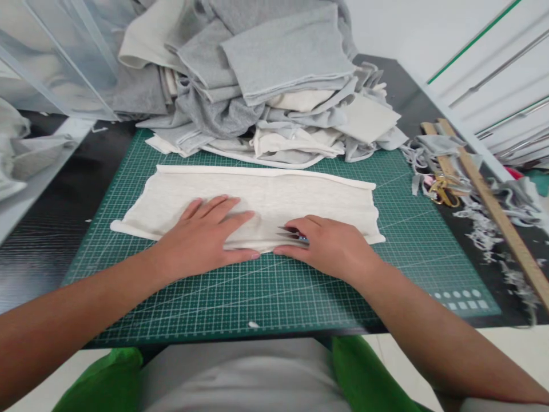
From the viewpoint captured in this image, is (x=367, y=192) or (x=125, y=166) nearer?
(x=125, y=166)

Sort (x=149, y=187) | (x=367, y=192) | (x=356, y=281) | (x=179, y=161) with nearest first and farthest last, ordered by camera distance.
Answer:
(x=356, y=281), (x=149, y=187), (x=179, y=161), (x=367, y=192)

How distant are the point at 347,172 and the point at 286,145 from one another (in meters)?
0.15

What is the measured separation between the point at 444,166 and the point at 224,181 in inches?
20.75

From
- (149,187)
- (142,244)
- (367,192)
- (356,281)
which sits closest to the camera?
(356,281)

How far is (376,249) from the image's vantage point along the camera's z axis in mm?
310

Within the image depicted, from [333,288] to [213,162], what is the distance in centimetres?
34.5

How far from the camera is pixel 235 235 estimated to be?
26.6 centimetres

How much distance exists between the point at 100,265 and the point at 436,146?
0.74 m

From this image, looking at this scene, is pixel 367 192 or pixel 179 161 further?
pixel 367 192

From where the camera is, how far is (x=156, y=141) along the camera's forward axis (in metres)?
0.32

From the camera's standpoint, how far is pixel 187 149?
1.003 ft

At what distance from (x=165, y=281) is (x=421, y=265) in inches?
15.12

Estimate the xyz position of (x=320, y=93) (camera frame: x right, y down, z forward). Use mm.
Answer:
(78, -258, 308)

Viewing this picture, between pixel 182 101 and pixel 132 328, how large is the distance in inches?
16.73

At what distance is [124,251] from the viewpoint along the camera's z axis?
226 mm

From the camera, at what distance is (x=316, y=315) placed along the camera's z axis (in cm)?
23.9

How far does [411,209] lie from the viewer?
1.231 ft

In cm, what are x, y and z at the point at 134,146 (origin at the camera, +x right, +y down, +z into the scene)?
(-26.7, -15.1, 31.2)

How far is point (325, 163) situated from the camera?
392 millimetres

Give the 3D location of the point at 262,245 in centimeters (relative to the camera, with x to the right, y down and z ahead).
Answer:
(-1.9, 8.0, 26.5)

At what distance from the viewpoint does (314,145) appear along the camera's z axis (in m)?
0.35

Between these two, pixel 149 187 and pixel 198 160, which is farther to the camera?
pixel 198 160
